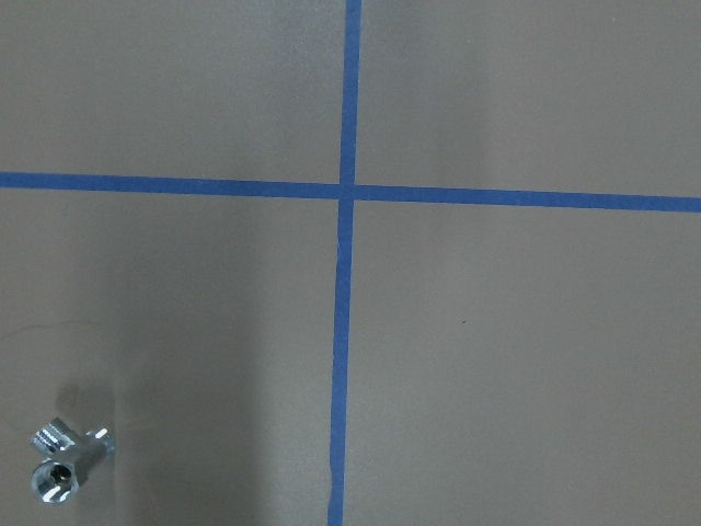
(1) depth from camera for the spot at (x=636, y=180)
Use a full sentence.
Solution: The estimated depth of the spot at (x=636, y=180) from the camera is 34.1 centimetres.
(2) How far from the spot at (x=71, y=276) is the spot at (x=576, y=189)? Use a full sentence.
Solution: Between the spot at (x=576, y=189) and the spot at (x=71, y=276), the distance is 33.7 centimetres.
(3) Estimate depth: the spot at (x=576, y=189). Use a full sentence.
Solution: In camera coordinates, the spot at (x=576, y=189) has a depth of 33.9 centimetres.
